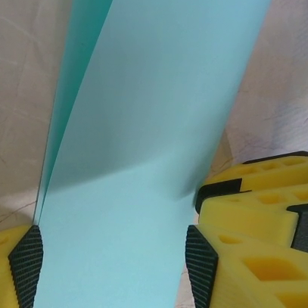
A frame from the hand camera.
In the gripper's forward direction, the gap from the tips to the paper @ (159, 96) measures 3.6 cm.
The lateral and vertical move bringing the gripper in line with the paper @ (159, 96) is 1.8 cm right and 3.4 cm up.
